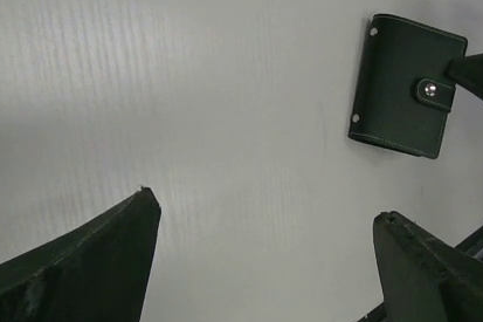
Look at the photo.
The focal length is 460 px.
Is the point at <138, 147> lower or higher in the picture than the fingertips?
higher
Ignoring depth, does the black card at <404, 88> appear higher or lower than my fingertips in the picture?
higher
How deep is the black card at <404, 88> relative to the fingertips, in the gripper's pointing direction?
20.0 centimeters
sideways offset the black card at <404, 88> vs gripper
10.3 centimeters right
